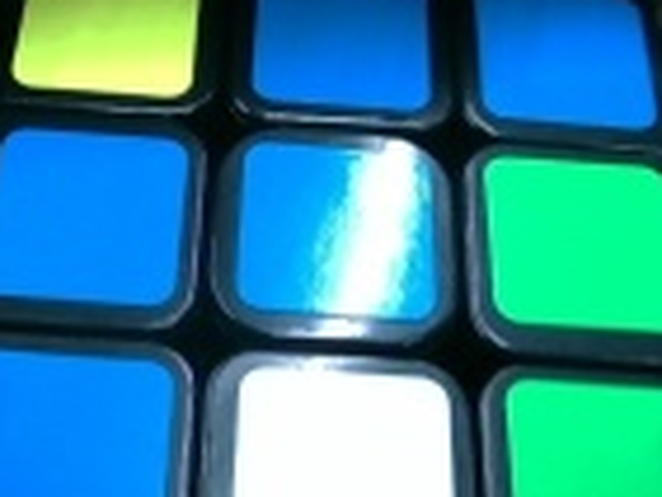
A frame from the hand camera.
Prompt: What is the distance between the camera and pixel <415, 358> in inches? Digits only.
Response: 3

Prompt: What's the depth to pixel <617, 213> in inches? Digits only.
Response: 3

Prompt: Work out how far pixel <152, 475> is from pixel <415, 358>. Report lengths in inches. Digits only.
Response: 1

